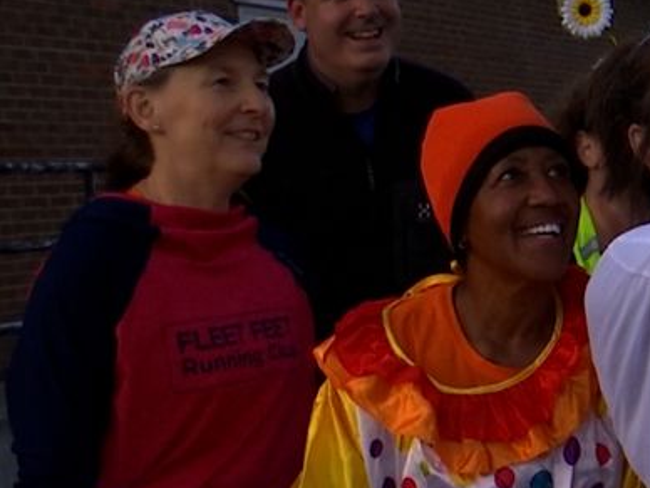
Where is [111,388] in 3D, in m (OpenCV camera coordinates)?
(-0.33, 0.23, 2.37)

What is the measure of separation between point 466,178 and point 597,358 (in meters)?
0.56

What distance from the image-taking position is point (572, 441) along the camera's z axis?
2.13m

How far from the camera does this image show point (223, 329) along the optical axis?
8.12 ft

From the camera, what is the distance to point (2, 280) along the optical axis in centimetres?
1011

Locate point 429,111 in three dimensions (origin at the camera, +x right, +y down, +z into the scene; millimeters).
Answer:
(259, -325, 3591)

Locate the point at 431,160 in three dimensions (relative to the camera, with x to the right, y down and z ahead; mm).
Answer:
(171, -133, 2329)

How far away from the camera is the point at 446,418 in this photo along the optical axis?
220 cm

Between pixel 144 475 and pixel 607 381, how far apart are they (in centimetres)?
94

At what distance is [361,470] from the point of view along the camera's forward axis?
2239 millimetres

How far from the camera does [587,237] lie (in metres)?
3.58

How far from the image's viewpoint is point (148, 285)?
2417 millimetres

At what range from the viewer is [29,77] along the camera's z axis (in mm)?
10465

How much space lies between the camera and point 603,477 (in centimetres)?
212
